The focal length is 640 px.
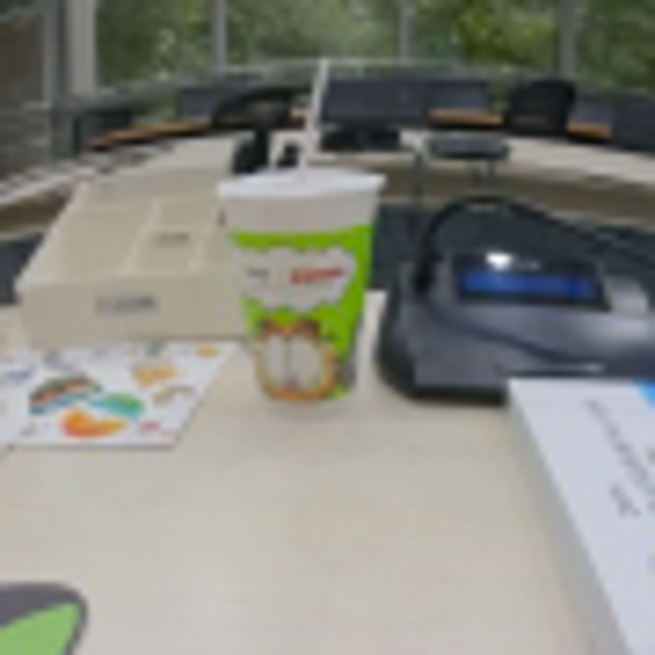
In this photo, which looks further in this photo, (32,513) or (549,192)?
(549,192)

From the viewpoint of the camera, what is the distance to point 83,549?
0.274 m

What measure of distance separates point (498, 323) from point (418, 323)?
0.052 m

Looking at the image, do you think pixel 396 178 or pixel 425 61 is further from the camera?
pixel 425 61

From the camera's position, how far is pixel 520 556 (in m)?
0.257

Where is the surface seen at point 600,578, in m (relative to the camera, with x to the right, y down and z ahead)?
(0.102, 0.090, 0.208)

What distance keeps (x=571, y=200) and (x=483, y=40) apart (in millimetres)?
3701

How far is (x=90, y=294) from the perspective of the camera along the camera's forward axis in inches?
19.05

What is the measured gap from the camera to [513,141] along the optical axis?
1.969 m

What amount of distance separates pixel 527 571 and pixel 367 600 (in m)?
0.071

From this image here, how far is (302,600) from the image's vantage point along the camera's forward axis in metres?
0.240

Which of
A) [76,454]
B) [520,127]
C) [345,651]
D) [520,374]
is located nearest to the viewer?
[345,651]

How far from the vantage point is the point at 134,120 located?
456.0cm

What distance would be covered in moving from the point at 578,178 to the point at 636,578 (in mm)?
1341

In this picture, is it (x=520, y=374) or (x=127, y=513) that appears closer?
(x=127, y=513)

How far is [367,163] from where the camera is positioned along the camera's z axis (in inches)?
56.72

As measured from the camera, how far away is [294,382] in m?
0.363

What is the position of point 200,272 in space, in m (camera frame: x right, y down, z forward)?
(-0.094, -0.044, 0.472)

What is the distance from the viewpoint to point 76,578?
25.6 centimetres

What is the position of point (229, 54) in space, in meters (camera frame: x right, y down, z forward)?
(-0.794, -2.211, 4.652)

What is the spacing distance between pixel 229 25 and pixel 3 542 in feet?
16.457

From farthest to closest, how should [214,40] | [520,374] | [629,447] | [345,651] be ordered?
[214,40] → [520,374] → [629,447] → [345,651]

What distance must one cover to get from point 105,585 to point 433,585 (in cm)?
14.3
